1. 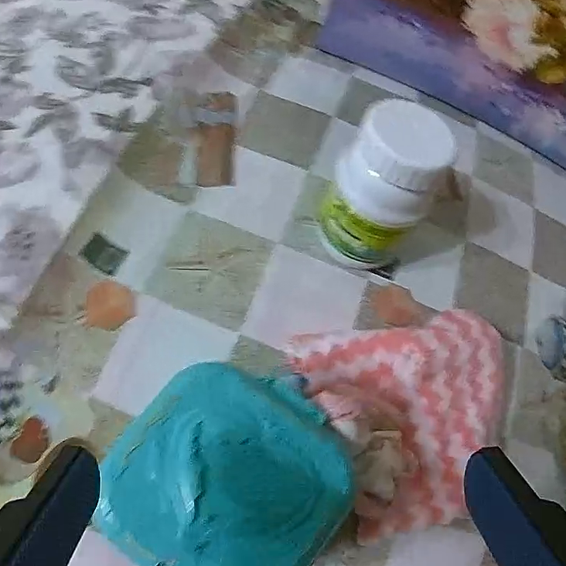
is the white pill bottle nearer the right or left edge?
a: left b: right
b
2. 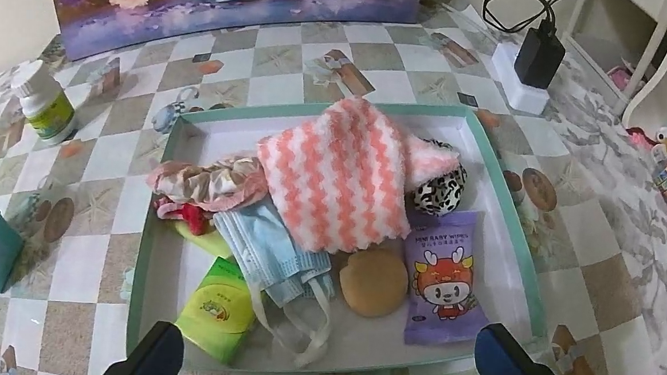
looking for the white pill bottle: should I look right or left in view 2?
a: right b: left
b
